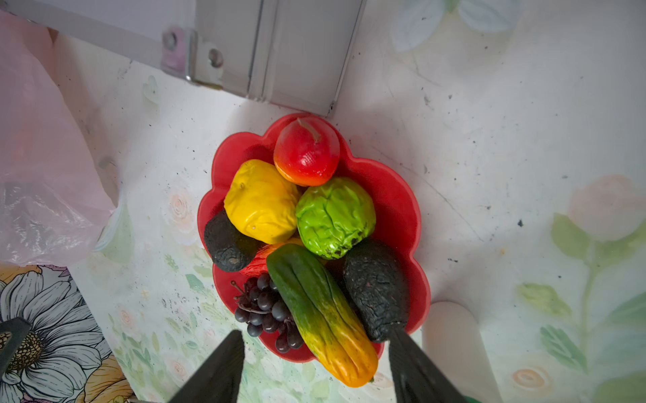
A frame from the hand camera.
### Give the sideways, vertical and forward/back distances from the fingertips to the green bumpy ball. I need it in m. Reply in plain English.
The move that takes the tool tip to the green bumpy ball, in its own frame, is 0.017 m right, 0.009 m up and 0.103 m forward.

### I wonder which is closer to the gripper fingertips, the dark avocado at pixel column 373, row 276 or the red flower-shaped plate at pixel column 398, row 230. Reply in plain English.
If you compare the dark avocado at pixel column 373, row 276 and the red flower-shaped plate, the one nearest the gripper jaws is the dark avocado.

